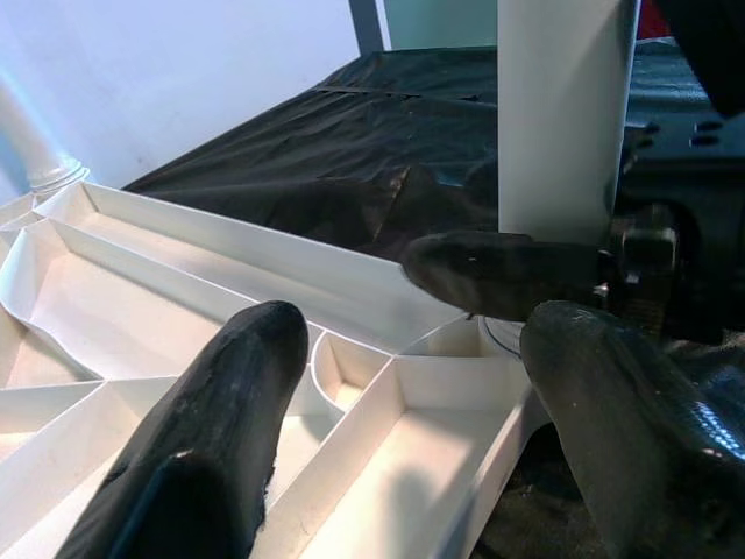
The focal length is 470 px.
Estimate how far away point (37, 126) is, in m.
0.442
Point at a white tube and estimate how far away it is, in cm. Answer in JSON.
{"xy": [565, 49], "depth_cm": 13.4}
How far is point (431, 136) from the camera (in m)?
0.447
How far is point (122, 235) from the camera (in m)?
0.388
